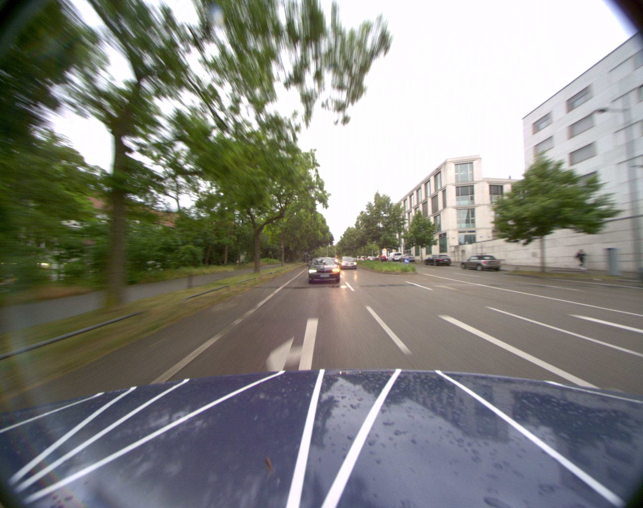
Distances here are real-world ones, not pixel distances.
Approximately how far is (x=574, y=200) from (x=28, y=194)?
3107 cm

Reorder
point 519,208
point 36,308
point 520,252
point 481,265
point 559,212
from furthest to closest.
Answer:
1. point 520,252
2. point 481,265
3. point 519,208
4. point 559,212
5. point 36,308

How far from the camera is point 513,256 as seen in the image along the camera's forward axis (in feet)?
84.1

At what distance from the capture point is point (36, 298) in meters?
7.28

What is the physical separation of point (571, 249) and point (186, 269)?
32.0 meters

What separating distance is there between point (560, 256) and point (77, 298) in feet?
108

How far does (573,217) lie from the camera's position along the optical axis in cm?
1398

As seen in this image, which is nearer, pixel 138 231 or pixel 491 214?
pixel 138 231

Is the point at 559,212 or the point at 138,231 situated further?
the point at 559,212

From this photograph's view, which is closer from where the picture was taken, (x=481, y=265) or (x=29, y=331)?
(x=29, y=331)

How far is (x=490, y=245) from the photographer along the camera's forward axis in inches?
1150

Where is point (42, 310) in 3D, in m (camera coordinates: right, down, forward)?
(-8.21, 1.57, 6.62)

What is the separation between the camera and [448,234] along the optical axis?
38962 mm

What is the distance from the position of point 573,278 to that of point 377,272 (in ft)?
39.0

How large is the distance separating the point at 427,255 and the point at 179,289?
4601cm

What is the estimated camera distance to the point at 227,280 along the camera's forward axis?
14041mm

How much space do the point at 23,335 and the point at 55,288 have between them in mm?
5017

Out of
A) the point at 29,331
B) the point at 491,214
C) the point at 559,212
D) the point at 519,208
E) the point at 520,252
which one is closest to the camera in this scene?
the point at 29,331

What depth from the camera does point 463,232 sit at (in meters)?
37.9

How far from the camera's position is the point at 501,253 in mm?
27333

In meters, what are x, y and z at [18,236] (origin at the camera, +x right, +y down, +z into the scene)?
(-9.55, -0.64, 7.08)

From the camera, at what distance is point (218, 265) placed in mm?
23466

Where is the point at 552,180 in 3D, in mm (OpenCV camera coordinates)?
(15198, -4986, 14921)
